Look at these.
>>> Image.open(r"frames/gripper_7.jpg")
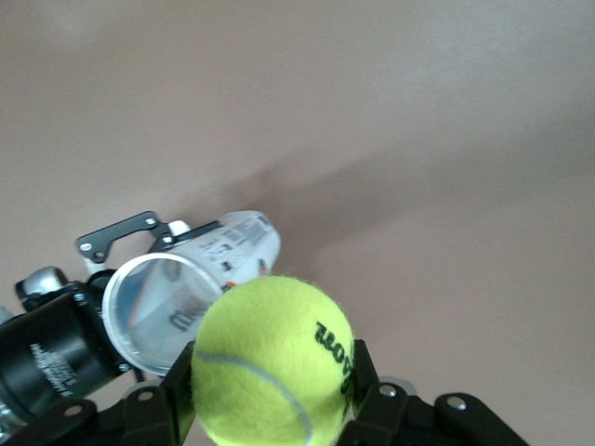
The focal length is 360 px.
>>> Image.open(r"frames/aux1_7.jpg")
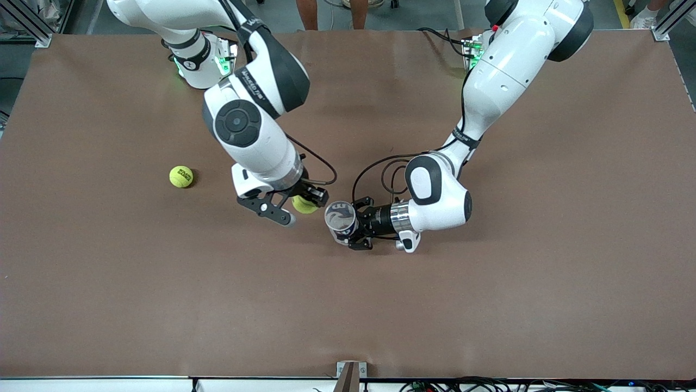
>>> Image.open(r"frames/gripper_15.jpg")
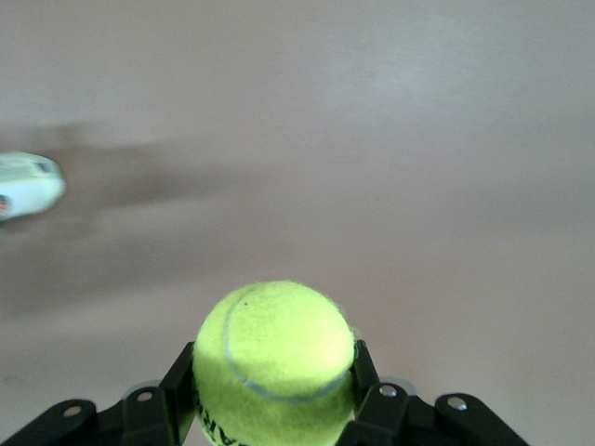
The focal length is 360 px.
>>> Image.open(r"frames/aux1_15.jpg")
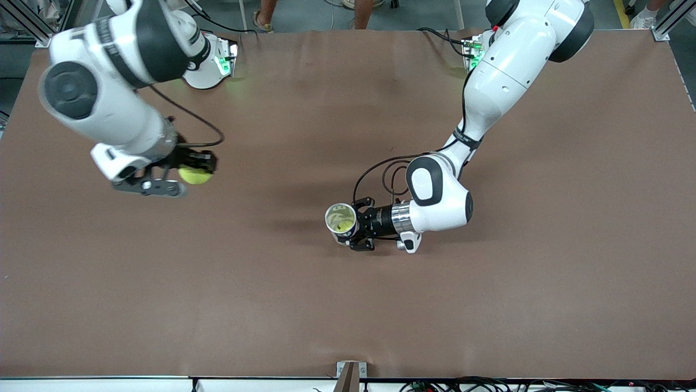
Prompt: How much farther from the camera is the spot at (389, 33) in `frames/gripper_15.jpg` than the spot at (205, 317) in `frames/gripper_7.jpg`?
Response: 29.6 cm.

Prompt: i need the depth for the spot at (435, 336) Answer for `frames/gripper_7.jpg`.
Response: 41.7 cm.

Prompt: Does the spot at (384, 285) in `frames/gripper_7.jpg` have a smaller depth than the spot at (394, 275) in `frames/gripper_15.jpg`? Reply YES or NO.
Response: YES.

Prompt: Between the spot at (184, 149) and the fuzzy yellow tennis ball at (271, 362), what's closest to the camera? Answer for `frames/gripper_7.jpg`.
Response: The fuzzy yellow tennis ball at (271, 362).

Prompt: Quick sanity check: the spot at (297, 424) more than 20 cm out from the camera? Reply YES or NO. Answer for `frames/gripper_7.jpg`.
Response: NO.

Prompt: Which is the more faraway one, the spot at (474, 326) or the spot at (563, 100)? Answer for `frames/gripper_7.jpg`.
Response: The spot at (474, 326).

